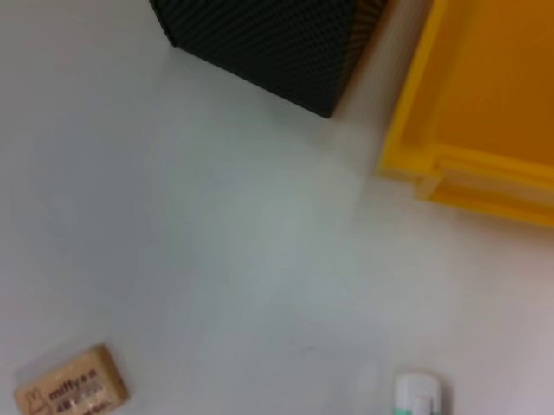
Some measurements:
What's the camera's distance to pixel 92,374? 7.1 in
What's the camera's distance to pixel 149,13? 8.4 in
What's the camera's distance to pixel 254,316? 7.6 in
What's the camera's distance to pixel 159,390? 7.5 in
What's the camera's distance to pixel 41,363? 7.6 in
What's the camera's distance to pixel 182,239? 7.8 in
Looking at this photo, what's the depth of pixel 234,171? 8.0 in
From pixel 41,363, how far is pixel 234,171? 3.9 in
